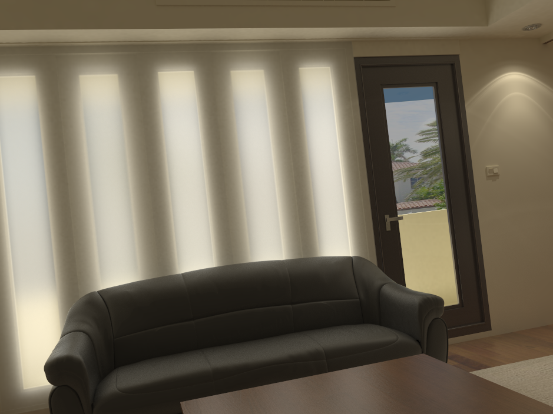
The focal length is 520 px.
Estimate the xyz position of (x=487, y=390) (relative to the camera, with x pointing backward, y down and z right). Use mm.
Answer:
(-1996, 702, 806)

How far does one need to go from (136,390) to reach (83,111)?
2000mm

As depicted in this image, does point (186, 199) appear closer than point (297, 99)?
Yes

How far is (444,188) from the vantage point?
178 inches

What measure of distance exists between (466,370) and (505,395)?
1.90m

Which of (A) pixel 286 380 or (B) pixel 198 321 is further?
(B) pixel 198 321

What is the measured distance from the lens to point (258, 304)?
353 centimetres

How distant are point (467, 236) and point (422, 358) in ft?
7.54

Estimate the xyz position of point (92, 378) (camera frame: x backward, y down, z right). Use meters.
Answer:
(-2.77, 0.91, -0.98)

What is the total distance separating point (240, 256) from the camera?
3.94 meters

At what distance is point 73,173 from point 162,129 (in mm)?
697

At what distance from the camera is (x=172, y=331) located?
132 inches

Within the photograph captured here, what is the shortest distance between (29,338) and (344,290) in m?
2.18

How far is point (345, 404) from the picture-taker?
201 cm

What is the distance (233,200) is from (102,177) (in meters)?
0.96

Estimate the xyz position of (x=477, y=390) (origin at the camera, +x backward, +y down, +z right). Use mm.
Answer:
(-2014, 706, 773)

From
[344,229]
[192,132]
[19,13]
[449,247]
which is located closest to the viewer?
[19,13]

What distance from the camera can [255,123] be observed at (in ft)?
13.2

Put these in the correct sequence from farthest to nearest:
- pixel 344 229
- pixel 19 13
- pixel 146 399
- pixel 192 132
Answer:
pixel 344 229 → pixel 192 132 → pixel 19 13 → pixel 146 399

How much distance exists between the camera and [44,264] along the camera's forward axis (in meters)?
3.57

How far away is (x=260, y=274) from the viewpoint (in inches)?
142

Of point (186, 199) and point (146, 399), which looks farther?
point (186, 199)

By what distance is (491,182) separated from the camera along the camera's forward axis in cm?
459
